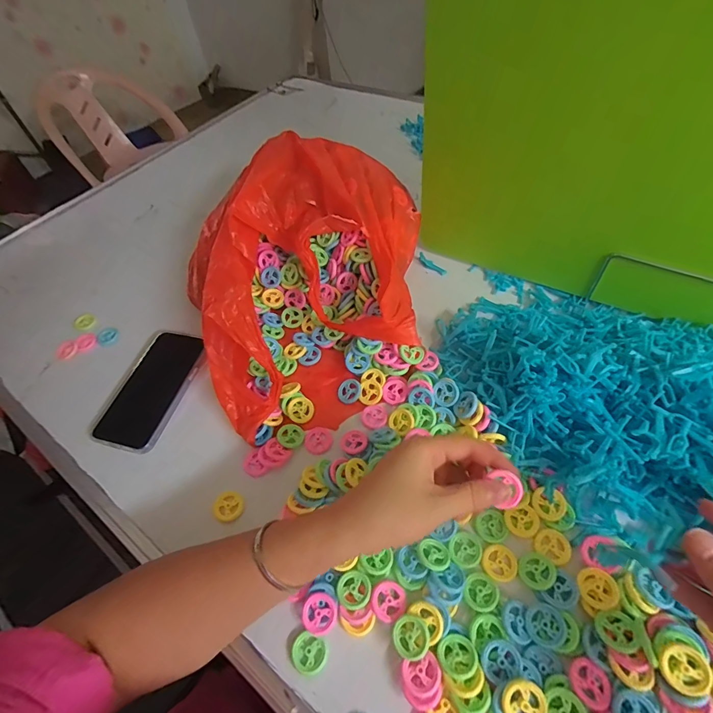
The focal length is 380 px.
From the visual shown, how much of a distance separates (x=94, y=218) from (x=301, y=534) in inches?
34.23

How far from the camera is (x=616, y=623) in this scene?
0.980ft

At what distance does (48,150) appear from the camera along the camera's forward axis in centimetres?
155.1

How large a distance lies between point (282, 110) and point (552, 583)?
1.100 metres

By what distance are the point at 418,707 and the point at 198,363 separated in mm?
408

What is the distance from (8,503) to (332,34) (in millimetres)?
1997

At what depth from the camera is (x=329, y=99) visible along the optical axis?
0.987 m

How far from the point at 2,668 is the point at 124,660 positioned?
0.068 meters

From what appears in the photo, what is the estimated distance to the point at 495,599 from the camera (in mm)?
317

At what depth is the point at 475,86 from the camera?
46.0 cm

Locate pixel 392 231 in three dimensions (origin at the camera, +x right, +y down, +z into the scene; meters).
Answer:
(0.047, -0.163, 0.498)

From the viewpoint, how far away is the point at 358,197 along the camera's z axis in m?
0.507

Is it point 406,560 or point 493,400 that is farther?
point 493,400

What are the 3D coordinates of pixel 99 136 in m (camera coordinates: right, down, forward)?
(-0.904, -0.771, 1.345)

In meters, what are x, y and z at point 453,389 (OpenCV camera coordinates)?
(0.106, 0.036, 0.420)

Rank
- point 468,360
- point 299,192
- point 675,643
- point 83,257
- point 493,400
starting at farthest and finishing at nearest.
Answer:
point 83,257 → point 299,192 → point 468,360 → point 493,400 → point 675,643

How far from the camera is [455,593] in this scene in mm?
319

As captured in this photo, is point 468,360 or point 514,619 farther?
point 468,360

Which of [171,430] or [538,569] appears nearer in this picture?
[538,569]

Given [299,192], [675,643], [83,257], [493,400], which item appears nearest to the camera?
[675,643]

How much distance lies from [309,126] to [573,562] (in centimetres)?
107.6

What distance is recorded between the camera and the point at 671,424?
34.2 cm

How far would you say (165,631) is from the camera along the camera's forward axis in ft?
0.883
